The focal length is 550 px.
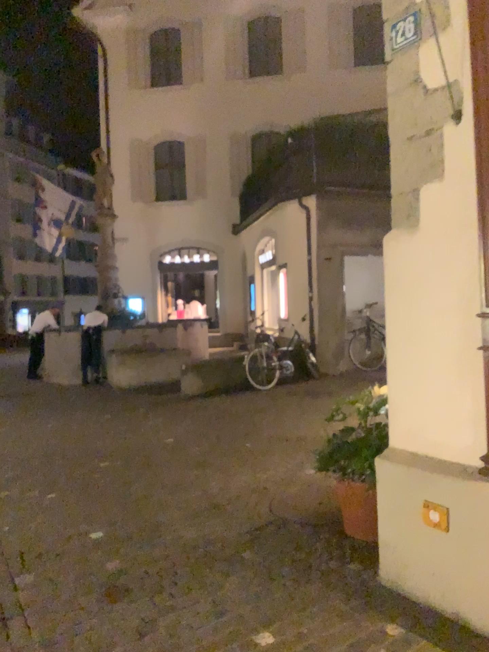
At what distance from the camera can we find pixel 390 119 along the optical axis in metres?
3.00

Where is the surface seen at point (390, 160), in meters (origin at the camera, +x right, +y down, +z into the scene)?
(0.80, -0.87, 3.00)

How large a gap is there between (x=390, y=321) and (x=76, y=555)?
97.0 inches

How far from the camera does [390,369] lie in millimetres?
3049

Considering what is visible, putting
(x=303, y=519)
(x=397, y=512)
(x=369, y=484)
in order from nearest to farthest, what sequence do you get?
(x=397, y=512) → (x=369, y=484) → (x=303, y=519)

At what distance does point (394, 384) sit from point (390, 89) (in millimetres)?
1615

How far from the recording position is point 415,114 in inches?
110

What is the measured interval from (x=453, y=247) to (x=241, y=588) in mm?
2123

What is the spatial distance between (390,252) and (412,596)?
5.83 ft

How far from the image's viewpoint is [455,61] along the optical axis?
256 cm

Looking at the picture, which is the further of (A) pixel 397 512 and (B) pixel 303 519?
(B) pixel 303 519

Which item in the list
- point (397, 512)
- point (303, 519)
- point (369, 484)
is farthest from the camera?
point (303, 519)

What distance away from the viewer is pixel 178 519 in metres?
3.97

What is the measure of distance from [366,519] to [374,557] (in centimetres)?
26

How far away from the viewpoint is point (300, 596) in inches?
114

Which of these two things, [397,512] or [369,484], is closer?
[397,512]

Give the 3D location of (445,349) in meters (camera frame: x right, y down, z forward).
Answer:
(1.00, 0.15, 2.69)

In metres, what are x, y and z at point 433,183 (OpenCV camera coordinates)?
(0.95, -0.68, 2.73)

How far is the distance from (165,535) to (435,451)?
6.42ft

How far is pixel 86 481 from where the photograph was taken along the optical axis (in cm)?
491

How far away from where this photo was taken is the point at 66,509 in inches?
169

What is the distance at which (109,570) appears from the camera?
3305 millimetres
